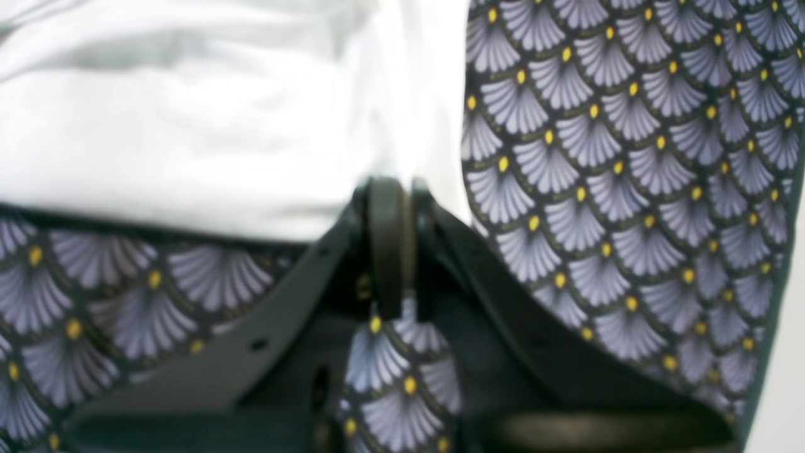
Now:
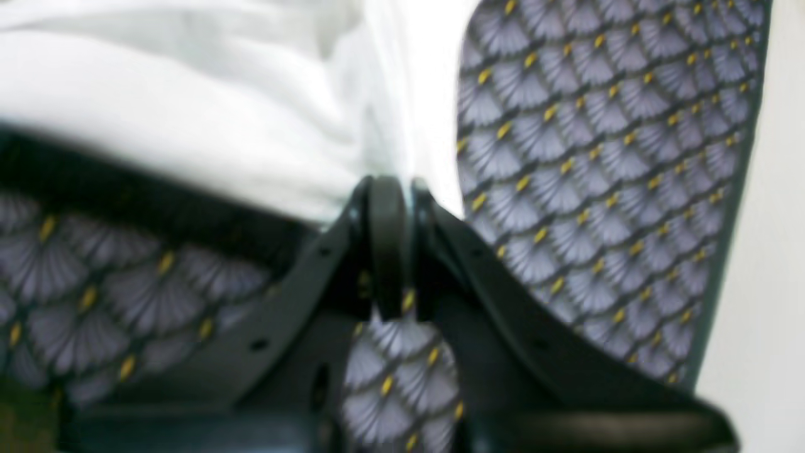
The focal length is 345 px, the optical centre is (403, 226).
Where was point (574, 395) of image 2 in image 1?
on the gripper
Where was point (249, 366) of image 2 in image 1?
on the gripper
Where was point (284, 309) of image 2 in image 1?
on the gripper
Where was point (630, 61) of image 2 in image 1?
[601, 296]
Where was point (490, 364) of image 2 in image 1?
on the gripper
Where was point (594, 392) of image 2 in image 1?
on the gripper
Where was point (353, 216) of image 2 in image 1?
on the gripper
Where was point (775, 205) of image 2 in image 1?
out of view
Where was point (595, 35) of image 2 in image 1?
[549, 283]
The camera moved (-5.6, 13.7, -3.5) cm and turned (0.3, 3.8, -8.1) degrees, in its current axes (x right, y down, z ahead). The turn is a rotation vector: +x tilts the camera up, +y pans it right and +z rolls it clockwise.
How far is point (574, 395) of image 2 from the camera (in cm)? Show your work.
Same point in image 1: it moves with the camera, so can't triangulate
Depth by eye ≈ 4.8 cm
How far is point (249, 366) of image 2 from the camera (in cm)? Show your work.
Same point in image 1: it moves with the camera, so can't triangulate
Depth by eye ≈ 5.3 cm
